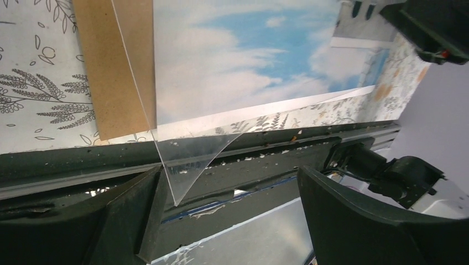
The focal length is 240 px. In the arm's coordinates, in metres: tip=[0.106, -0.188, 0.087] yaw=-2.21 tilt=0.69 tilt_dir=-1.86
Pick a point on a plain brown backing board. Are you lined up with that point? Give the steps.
Plain brown backing board: at (121, 120)
Spot straight below the gripper: (177, 114)
Gap right in the picture ≈ -0.043 m
Gap up in the picture ≈ 0.012 m (as if seen from straight overhead; perspective puts the point's pixel below the landing spot)
Picture right, in the arm's axes = (cos(yaw), sin(yaw)) = (cos(-2.21), sin(-2.21)) = (-0.597, -0.803)
Picture up, in the arm's axes = (-sin(yaw), cos(yaw)) = (0.803, -0.597)
Move = gap right * picture right + gap up * picture up = -0.043 * (-0.597, -0.803) + 0.012 * (0.803, -0.597) = (0.035, 0.027) m
Goal = tip + move = (0.106, -0.188) + (0.035, 0.027) = (0.141, -0.161) m
Length of the move = sqrt(0.035^2 + 0.027^2) = 0.044 m
Lined up (within 0.02 m)? 0.044 >= 0.02, so no
